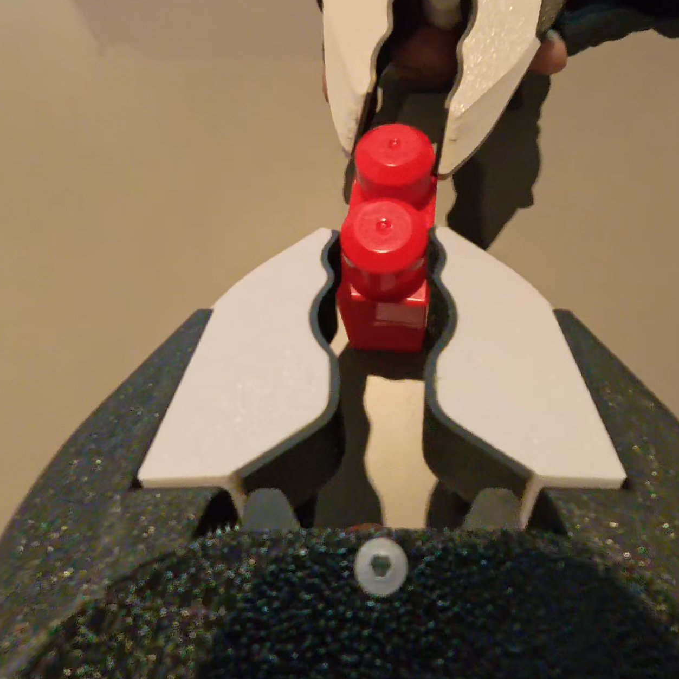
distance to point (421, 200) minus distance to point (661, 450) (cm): 7.8
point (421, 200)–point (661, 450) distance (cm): 10.4
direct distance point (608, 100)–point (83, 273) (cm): 30.0
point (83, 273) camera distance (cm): 22.3
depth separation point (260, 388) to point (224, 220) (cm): 14.4
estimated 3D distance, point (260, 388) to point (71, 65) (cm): 30.9
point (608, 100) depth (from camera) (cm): 22.2
